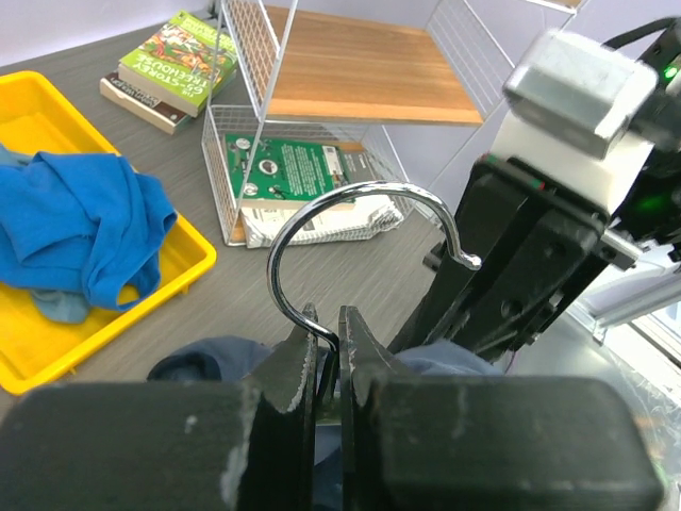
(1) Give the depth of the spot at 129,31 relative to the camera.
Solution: The distance from the camera to the spot at 129,31 is 0.746 meters.
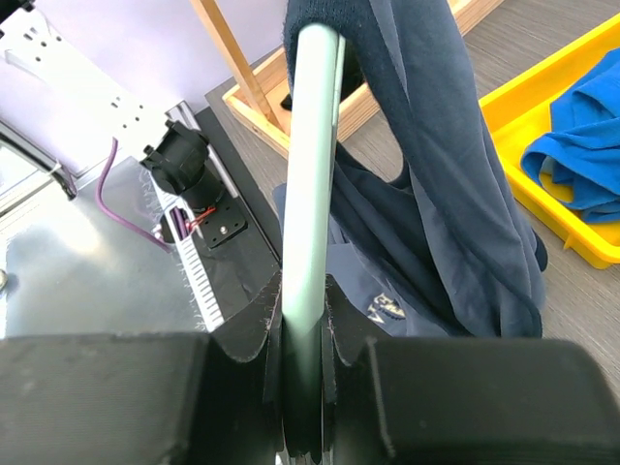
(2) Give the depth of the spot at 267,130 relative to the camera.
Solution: The distance from the camera to the spot at 267,130 is 0.601 meters.
